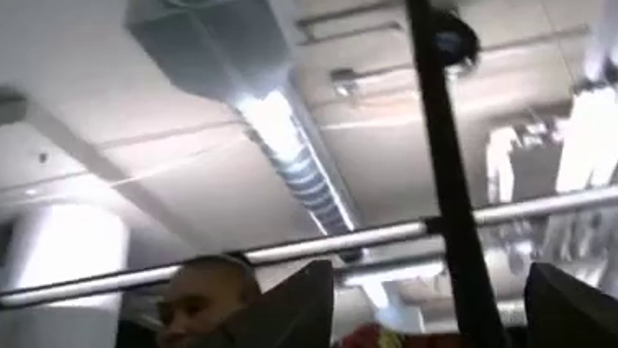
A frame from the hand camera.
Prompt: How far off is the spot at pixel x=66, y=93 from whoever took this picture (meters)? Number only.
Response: 2.219

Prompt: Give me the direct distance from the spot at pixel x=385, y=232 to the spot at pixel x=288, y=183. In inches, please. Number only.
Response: 20.5

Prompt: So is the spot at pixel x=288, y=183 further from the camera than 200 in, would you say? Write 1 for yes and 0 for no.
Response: 0

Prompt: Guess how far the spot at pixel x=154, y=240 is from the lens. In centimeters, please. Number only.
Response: 312.9

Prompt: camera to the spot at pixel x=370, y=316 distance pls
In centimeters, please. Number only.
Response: 355.0

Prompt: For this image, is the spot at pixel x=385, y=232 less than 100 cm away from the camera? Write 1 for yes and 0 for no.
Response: 0

